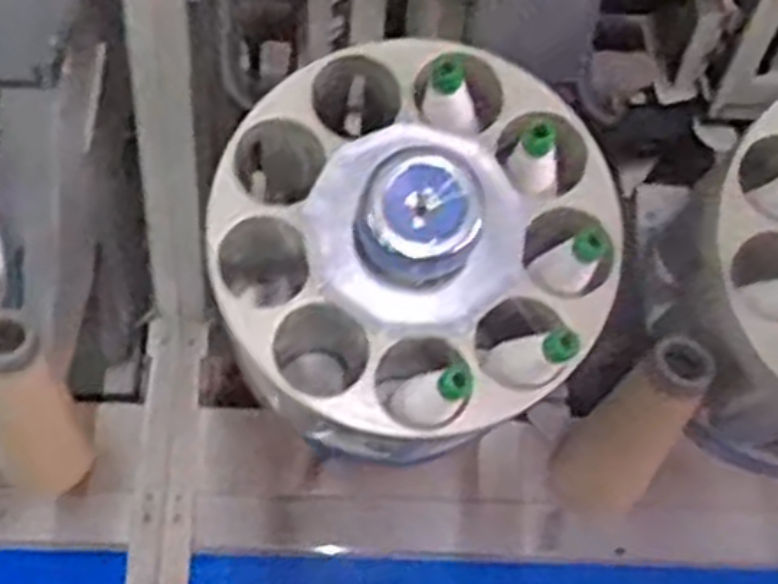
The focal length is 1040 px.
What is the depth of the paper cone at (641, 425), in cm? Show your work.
Endpoints: (695, 340), (571, 507)
True size: about 14.6 cm
Apparent size = sqrt((695 - 571)^2 + (507 - 340)^2) = 208 px
Depth = focal length * true size / apparent size = 1040 * 14.6 / 208 = 73.0 cm
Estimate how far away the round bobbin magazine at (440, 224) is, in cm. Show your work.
Endpoints: (413, 37), (413, 462)
True size: about 26.6 cm
Apparent size = 462 - 37 = 425 px
Depth = focal length * true size / apparent size = 1040 * 26.6 / 425 = 65.1 cm
